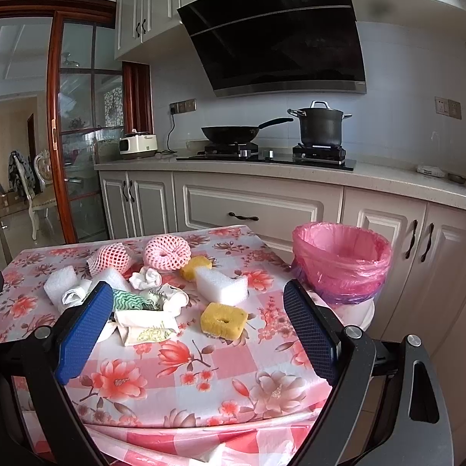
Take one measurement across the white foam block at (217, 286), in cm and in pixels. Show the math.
Real size ≈ 10.3 cm
Edge pixels: (195, 282), (248, 293)
Apparent size = sqrt((248 - 195)^2 + (293 - 282)^2) = 54 px
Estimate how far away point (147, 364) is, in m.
0.29
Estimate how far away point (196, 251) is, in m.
0.64
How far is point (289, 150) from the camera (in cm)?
125.1
